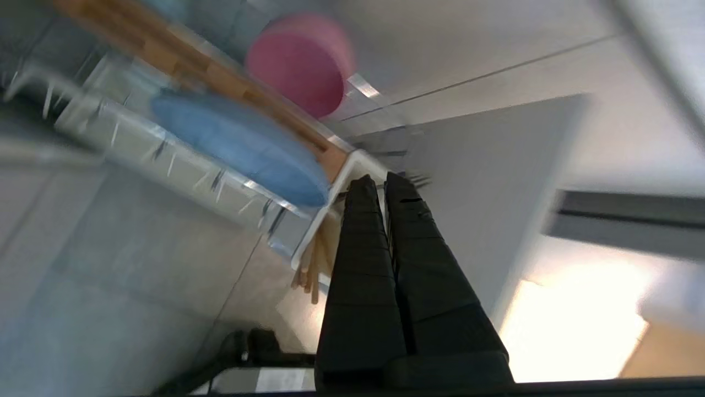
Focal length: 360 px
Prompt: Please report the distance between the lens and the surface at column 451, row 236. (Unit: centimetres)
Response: Roughly 35.3 centimetres from the viewpoint.

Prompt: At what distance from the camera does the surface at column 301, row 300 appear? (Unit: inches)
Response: Roughly 39.5 inches.

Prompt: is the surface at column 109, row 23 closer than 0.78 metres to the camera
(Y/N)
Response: Y.

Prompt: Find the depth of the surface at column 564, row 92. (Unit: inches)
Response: 16.1 inches.

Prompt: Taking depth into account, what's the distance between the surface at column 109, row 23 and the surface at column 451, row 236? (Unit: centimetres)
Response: About 40.1 centimetres.

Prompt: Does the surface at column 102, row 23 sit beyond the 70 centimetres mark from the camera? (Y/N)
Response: N.

